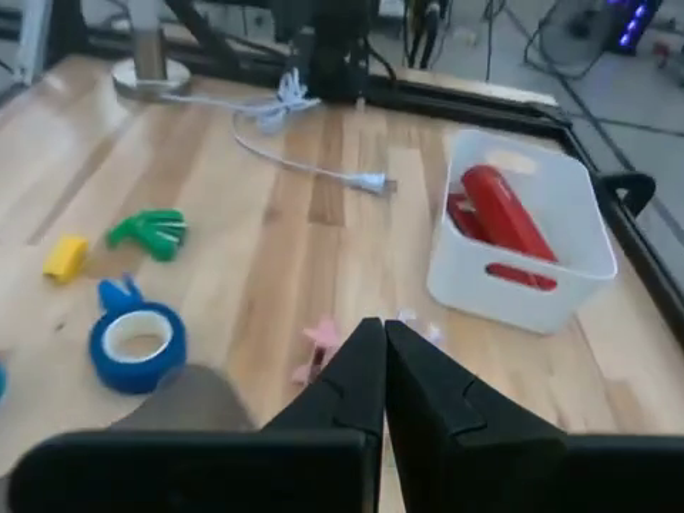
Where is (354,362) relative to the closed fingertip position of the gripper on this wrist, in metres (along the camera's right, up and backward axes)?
(-0.008, 0.001, 0.028)

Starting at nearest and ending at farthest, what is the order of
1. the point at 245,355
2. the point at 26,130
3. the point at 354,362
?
the point at 354,362 < the point at 245,355 < the point at 26,130

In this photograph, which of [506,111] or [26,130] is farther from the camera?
[506,111]

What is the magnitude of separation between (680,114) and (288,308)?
434.0 cm

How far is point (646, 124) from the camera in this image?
10.980ft

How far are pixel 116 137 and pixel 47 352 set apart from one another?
0.945ft

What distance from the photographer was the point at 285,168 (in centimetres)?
53.0

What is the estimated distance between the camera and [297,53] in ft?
2.062

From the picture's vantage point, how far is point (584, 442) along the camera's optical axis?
0.036 m

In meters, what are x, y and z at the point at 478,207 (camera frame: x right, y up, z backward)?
(0.136, 0.049, -0.467)

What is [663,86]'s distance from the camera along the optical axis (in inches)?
158.90

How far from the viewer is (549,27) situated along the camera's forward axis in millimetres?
3860

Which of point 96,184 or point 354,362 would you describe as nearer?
point 354,362

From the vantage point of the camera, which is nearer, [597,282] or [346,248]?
[597,282]

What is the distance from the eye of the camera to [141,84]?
57.9cm

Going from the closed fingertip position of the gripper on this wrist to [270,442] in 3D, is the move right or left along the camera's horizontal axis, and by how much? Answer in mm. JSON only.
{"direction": "left", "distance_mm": 16}

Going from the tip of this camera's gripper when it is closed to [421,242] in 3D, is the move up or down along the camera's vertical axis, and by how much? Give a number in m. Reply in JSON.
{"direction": "up", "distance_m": 0.033}

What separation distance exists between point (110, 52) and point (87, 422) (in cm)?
56.1

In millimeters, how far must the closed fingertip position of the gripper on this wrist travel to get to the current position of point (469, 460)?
56

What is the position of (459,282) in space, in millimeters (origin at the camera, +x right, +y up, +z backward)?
(98, -22, -389)

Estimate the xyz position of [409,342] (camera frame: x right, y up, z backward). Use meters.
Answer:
(0.013, -0.017, -0.090)

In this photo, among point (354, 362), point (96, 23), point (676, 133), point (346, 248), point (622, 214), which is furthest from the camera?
point (676, 133)

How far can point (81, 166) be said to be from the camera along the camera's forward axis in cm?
47.2

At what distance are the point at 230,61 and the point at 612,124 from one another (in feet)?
11.090

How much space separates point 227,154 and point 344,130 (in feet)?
0.554

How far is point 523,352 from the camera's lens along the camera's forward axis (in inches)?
15.41

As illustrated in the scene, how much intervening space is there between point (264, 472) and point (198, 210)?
0.443 meters
